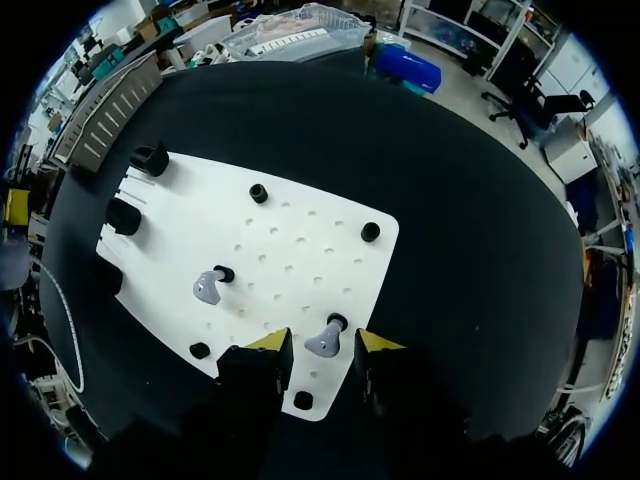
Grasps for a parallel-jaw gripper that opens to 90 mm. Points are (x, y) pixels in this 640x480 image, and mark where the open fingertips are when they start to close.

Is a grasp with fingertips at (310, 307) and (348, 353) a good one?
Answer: Yes

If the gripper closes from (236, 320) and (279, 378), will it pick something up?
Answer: No

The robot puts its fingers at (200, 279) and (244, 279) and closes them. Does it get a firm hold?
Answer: Yes

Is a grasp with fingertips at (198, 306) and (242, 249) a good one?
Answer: Yes

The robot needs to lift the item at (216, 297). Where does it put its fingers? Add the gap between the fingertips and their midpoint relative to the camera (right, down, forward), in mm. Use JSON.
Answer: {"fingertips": [[219, 334], [226, 233]], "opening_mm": 67, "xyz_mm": [-67, 22, 125]}

